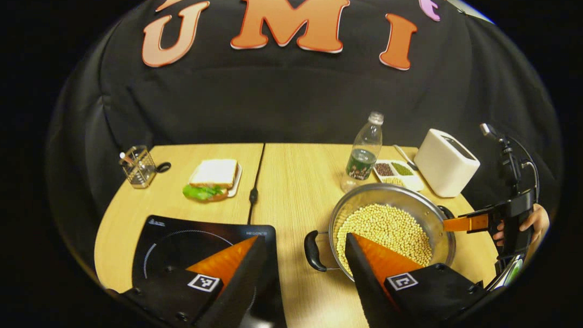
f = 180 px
The point at (183, 96) has a depth from the camera of 0.485 metres.
From where the picture was taken, the point at (383, 193) is about 0.327 metres away.
Out of the point at (343, 206) and the point at (436, 188), closest to the camera is the point at (343, 206).
